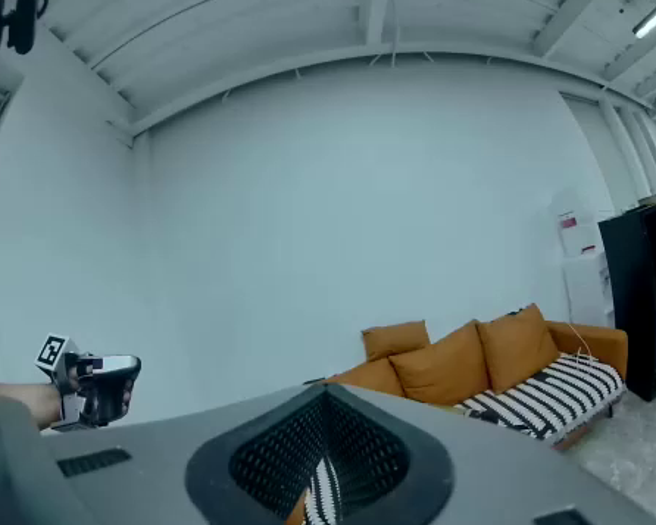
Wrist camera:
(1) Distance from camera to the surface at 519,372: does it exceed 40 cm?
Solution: yes
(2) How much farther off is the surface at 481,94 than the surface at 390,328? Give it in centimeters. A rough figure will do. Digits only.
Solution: 22
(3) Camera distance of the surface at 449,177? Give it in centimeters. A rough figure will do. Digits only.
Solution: 121
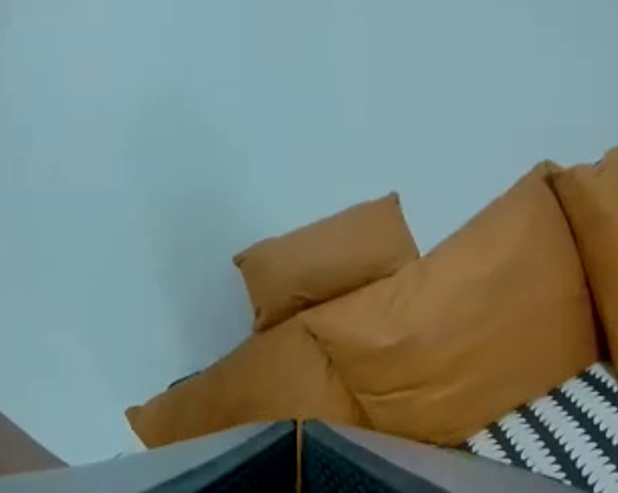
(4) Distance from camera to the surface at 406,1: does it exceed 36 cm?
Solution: yes
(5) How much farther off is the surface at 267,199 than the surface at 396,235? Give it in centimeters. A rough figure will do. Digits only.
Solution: 8
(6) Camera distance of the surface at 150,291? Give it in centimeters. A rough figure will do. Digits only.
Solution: 66
